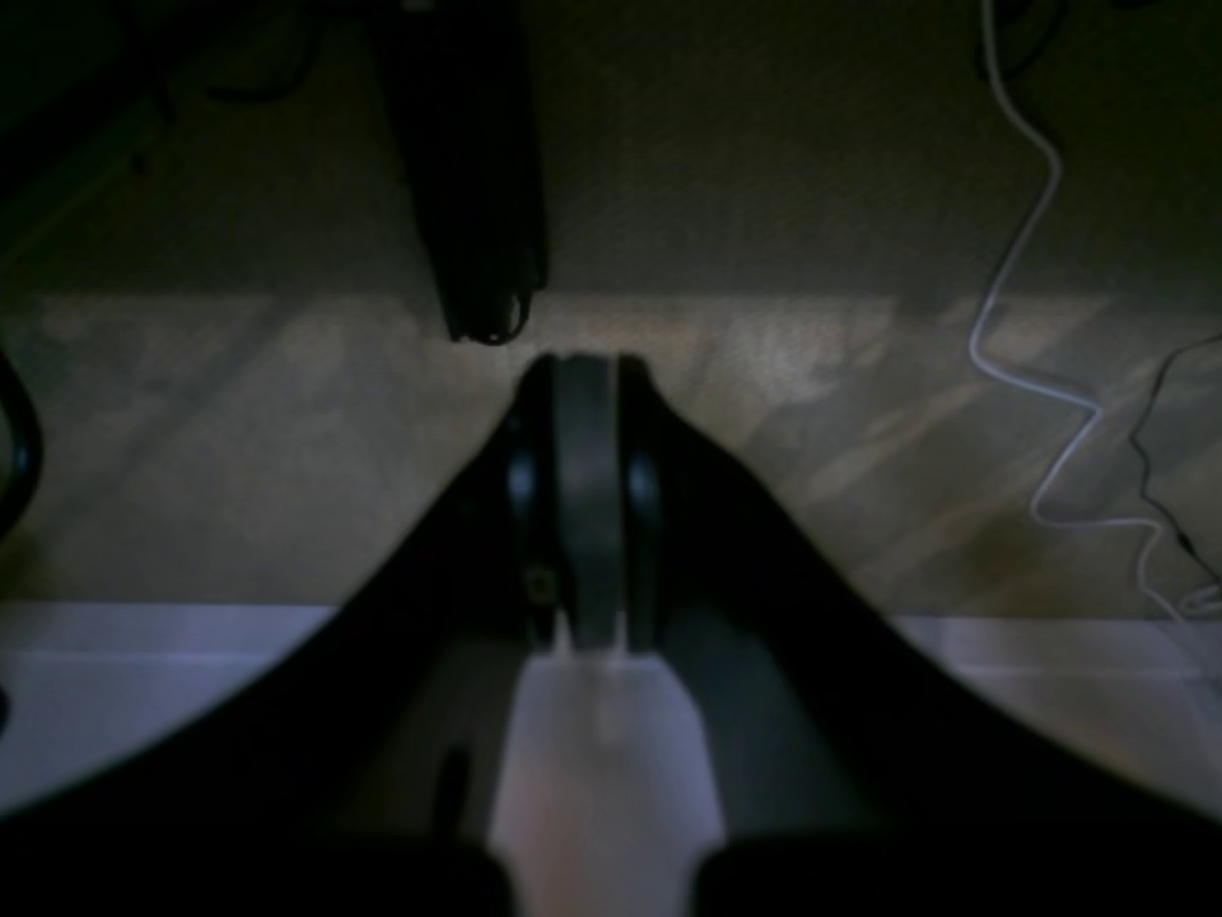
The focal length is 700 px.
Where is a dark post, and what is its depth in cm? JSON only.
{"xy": [475, 167], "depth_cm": 57.7}
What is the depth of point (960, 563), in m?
1.045
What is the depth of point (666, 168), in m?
0.613
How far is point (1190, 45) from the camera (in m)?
0.556
